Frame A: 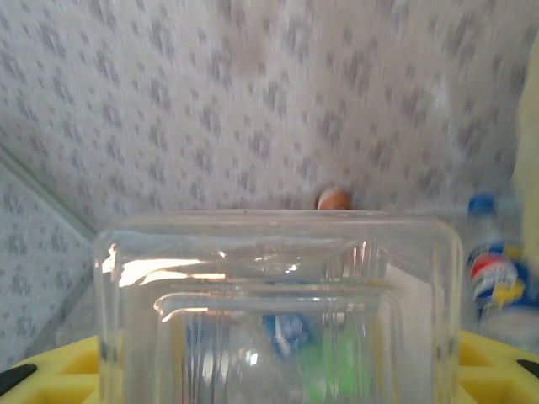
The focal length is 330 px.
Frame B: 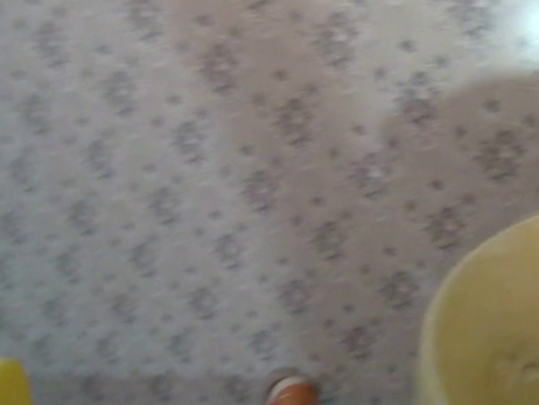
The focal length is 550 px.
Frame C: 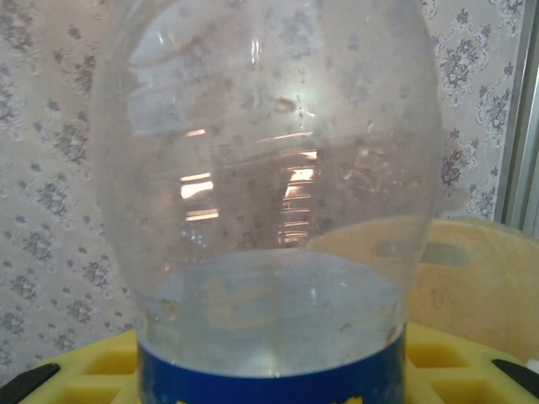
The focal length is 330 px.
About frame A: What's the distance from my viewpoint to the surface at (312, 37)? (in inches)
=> Around 16in.
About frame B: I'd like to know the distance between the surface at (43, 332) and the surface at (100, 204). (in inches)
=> Roughly 10in in a straight line.
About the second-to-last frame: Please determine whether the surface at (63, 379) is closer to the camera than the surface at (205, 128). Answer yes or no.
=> No
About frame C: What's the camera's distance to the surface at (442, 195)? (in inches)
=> Close to 18in.
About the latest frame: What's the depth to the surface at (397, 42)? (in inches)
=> Maybe 14in.
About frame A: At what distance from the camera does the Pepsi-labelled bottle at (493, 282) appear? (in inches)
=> It's 13in away.
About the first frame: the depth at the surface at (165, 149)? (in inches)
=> Maybe 23in.
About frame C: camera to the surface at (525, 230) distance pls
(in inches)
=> Somewhere near 17in.
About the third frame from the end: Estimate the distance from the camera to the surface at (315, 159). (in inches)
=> The surface at (315, 159) sits about 20in away.
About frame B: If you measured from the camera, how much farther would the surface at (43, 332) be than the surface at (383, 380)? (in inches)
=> The gap is 6in.
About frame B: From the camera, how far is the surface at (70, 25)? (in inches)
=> Approximately 21in.
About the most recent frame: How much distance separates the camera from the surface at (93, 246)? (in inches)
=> About 18in.
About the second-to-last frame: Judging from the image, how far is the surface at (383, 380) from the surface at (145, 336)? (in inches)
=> It comes to 12in.
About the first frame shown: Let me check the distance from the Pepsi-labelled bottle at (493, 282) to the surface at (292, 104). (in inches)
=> 13in or so.
